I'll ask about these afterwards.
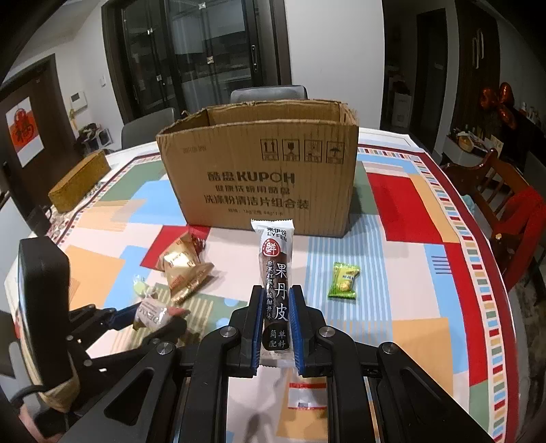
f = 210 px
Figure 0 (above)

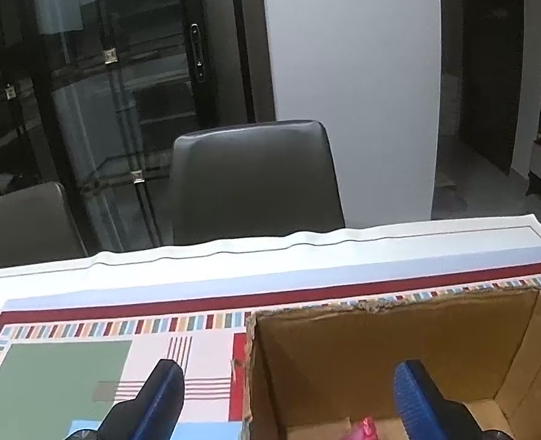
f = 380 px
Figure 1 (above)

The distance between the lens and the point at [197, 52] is 1241 mm.
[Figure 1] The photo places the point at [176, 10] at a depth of 1181 mm.
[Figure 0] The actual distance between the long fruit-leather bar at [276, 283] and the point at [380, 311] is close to 143 mm.
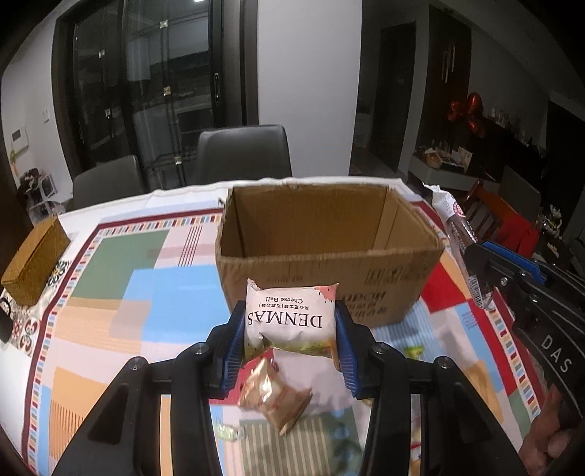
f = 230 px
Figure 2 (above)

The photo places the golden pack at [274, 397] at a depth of 193 mm.
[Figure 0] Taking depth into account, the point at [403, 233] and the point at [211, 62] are 1636 mm apart.
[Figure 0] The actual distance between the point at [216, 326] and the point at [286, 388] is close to 97 mm.
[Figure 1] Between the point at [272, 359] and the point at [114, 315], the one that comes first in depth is the point at [272, 359].
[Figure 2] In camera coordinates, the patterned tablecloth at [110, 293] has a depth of 322 mm.
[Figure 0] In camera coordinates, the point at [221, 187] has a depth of 244 mm.
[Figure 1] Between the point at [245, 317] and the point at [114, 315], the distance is 194 mm.
